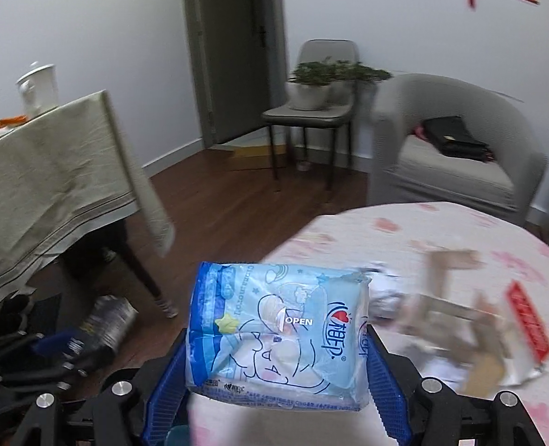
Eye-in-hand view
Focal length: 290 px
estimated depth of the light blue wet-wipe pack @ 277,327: 9.7 centimeters
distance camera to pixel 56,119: 41.0 centimeters
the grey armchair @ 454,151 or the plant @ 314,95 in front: The grey armchair
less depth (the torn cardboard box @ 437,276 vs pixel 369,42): The torn cardboard box @ 437,276
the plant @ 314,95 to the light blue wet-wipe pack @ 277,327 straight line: 140.3 centimeters
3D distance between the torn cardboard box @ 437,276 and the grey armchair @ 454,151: 97.5 centimeters
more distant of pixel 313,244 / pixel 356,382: Pixel 313,244
